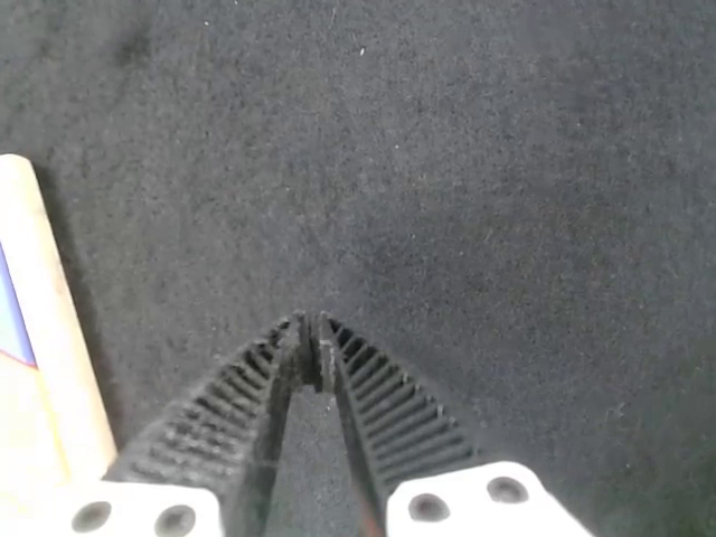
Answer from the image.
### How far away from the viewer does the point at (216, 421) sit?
91 millimeters

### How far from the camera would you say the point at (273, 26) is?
151 millimeters

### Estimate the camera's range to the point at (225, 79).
151 millimeters

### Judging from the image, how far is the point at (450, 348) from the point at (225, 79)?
103 millimeters

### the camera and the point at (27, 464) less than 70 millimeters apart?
No

